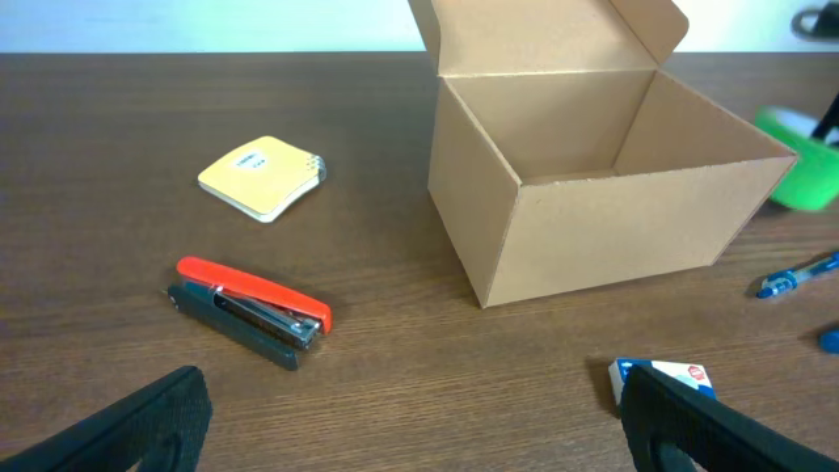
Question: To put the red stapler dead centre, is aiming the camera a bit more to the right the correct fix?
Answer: no

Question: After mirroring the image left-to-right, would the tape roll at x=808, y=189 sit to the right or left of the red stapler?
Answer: left

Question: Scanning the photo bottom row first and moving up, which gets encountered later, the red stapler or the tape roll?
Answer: the tape roll

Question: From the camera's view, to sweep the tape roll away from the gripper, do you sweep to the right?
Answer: yes

